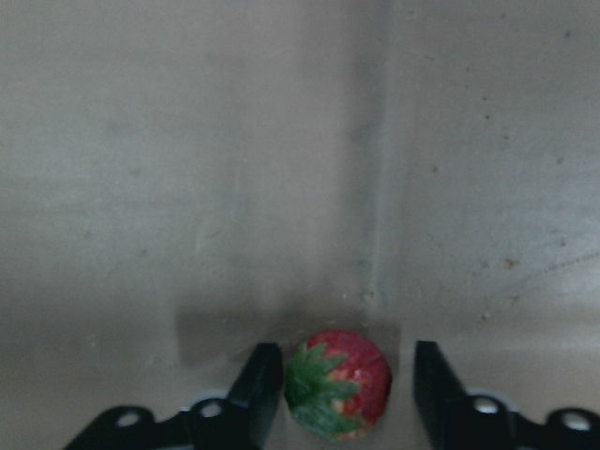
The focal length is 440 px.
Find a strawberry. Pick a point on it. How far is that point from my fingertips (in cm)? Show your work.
Where the fingertips would meet: at (339, 331), depth ≈ 15.9 cm
Strawberry: at (338, 377), depth ≈ 13.3 cm
Ahead = object depth − fingertip depth = 13.3 − 15.9 = -2.6 cm
Right of the fingertips ≈ -0.2 cm
Down from the fingertips ≈ 0.7 cm
Total distance = √(ahead² + right² + down²) = √((-2.6)² + (-0.2)² + 0.7²) = 2.7 cm
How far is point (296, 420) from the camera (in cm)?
14.0
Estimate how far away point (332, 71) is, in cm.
12.8
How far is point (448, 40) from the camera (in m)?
0.13
